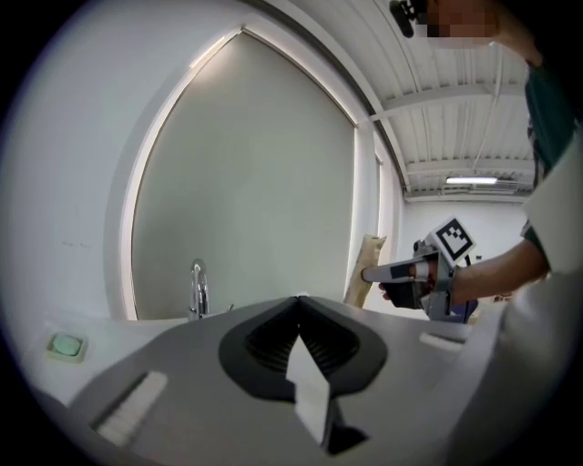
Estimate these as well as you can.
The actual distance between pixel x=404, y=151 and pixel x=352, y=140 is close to 65.5 in.
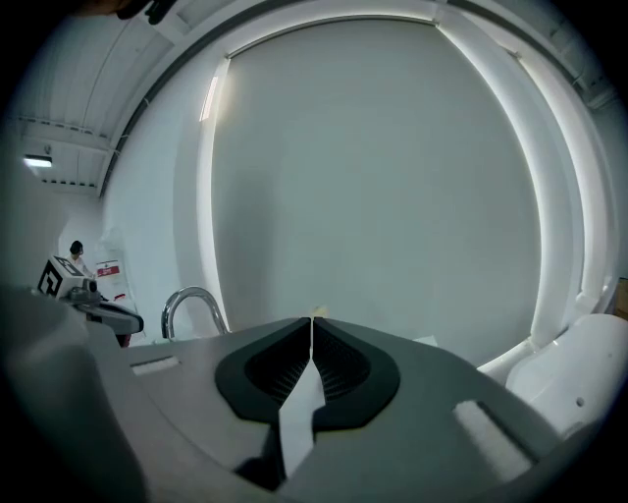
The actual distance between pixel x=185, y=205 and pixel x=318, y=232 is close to 21.0 in.
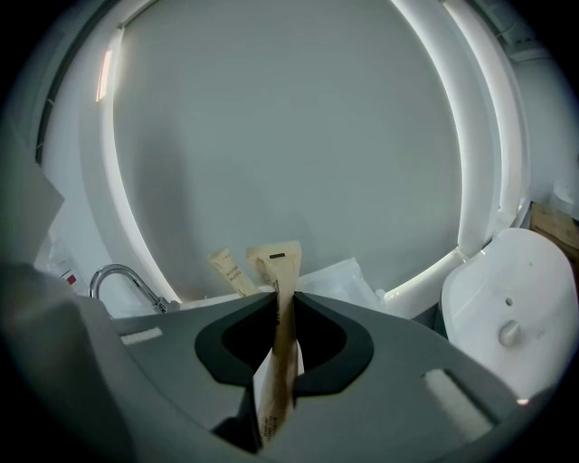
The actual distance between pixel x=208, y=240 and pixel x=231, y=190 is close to 7.5 in.
